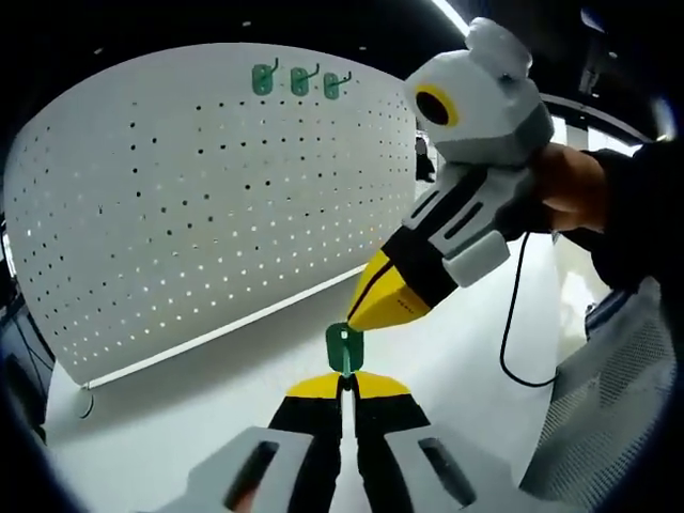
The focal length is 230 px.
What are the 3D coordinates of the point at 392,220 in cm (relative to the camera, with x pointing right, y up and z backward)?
(9.7, 9.0, -43.4)

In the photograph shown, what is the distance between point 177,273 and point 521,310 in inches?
19.15

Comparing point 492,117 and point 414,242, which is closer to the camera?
point 492,117

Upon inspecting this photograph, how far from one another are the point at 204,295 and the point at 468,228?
10.94 inches

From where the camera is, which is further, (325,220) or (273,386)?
(325,220)

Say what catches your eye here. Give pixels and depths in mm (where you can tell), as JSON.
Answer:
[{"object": "white pegboard", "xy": [192, 214], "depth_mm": 202}, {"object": "black cable", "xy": [507, 330]}, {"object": "small green hook", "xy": [344, 348], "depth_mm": 137}, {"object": "mesh chair", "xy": [615, 428]}]

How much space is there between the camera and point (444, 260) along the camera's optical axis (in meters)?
0.10

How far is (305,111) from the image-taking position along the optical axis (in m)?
0.24

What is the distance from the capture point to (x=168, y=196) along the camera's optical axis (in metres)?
0.18

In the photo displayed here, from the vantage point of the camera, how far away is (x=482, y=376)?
19.3 centimetres

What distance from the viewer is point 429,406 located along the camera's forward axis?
17.5 centimetres

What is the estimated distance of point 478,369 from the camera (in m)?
0.20

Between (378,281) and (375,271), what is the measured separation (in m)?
0.01

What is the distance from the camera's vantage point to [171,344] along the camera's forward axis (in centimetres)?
22.0

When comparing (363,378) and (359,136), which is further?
(359,136)

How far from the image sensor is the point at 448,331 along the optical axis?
26.3 cm

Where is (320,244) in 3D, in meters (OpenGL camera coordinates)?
(-0.035, 0.033, -0.336)

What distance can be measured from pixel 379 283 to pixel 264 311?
238 mm
